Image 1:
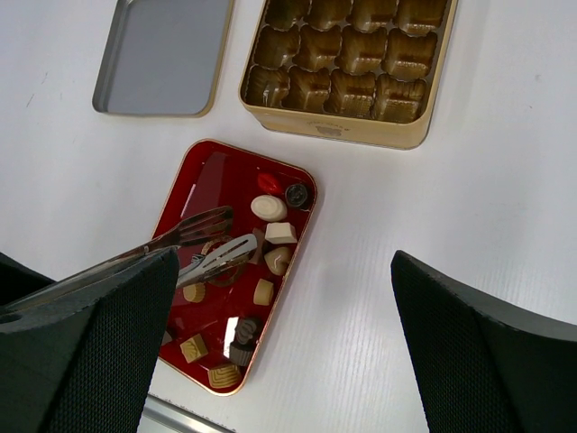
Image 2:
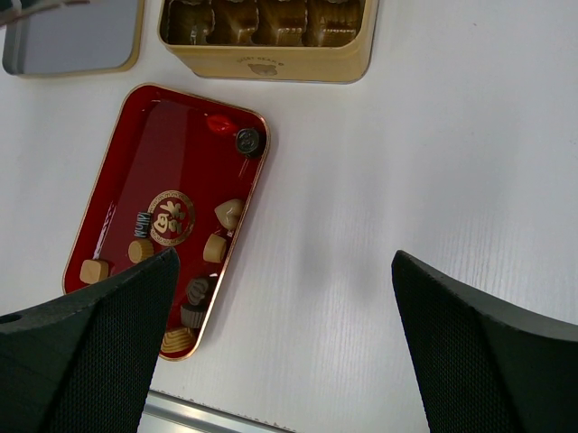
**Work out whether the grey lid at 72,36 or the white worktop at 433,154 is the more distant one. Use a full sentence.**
Of the grey lid at 72,36 and the white worktop at 433,154, the camera is farther from the grey lid.

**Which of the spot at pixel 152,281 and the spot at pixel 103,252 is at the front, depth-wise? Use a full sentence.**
Of the two, the spot at pixel 152,281 and the spot at pixel 103,252, the one nearest the camera is the spot at pixel 152,281.

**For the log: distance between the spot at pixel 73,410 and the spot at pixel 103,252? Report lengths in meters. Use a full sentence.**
Measured in 3D, the distance from the spot at pixel 73,410 to the spot at pixel 103,252 is 0.330 m.

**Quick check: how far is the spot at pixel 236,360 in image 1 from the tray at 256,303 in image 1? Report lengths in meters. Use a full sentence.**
The vector from the spot at pixel 236,360 in image 1 to the tray at 256,303 in image 1 has a length of 0.058 m.

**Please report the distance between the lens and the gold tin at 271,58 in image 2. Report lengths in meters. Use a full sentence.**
Measured from the camera, the gold tin at 271,58 in image 2 is 0.296 m away.

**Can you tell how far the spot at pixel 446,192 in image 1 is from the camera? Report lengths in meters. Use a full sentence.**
Along the camera's viewing axis, the spot at pixel 446,192 in image 1 is 0.323 m out.

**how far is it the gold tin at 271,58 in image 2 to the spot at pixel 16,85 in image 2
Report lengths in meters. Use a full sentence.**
The distance of the gold tin at 271,58 in image 2 from the spot at pixel 16,85 in image 2 is about 0.348 m.

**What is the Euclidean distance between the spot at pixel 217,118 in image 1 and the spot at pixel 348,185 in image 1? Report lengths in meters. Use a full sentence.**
A string stretched from the spot at pixel 217,118 in image 1 to the spot at pixel 348,185 in image 1 would measure 0.179 m.

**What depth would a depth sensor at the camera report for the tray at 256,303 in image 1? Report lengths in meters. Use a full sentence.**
The scene depth at the tray at 256,303 in image 1 is 0.348 m.

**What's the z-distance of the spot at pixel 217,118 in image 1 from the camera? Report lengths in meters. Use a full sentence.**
The spot at pixel 217,118 in image 1 appears at a camera distance of 0.418 m.

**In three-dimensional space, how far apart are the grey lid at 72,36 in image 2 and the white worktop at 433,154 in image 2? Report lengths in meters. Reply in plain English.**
Straight-line distance, the grey lid at 72,36 in image 2 to the white worktop at 433,154 in image 2: 0.422 m.

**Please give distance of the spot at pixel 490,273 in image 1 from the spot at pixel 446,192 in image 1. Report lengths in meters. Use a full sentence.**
The direct distance between the spot at pixel 490,273 in image 1 and the spot at pixel 446,192 in image 1 works out to 0.080 m.

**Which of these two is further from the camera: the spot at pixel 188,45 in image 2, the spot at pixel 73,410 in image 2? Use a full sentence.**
Measured from the camera, the farther of the spot at pixel 188,45 in image 2 and the spot at pixel 73,410 in image 2 is the spot at pixel 188,45 in image 2.

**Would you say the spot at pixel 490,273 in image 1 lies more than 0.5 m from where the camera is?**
No.

